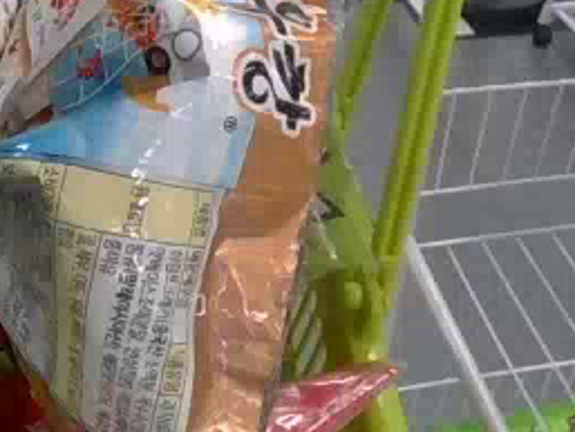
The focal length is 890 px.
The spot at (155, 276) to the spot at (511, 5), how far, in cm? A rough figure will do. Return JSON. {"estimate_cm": 210}
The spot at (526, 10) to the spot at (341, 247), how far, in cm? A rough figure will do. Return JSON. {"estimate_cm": 198}
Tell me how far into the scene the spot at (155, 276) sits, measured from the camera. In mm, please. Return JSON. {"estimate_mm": 173}
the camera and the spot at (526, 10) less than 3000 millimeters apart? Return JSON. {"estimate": true}
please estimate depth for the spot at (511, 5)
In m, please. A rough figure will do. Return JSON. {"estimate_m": 2.13}
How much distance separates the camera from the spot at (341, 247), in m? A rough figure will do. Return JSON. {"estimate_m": 0.30}
